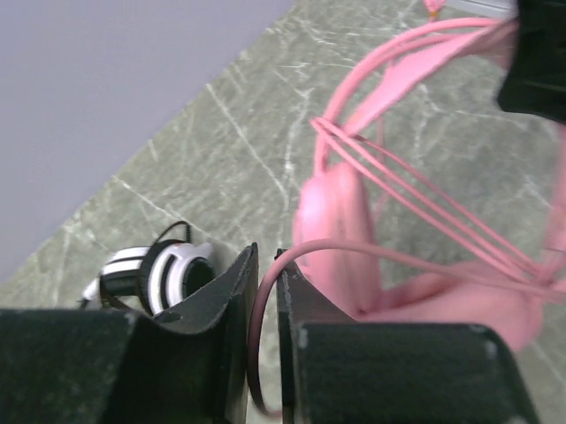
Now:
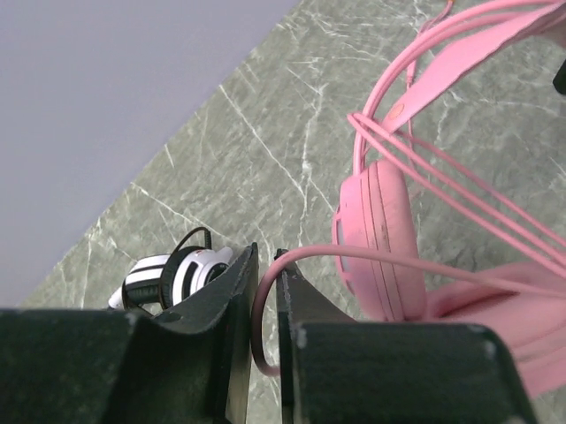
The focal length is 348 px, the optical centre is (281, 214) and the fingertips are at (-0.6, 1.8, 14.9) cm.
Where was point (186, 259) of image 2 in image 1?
[165, 251]
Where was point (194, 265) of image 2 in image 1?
[172, 257]
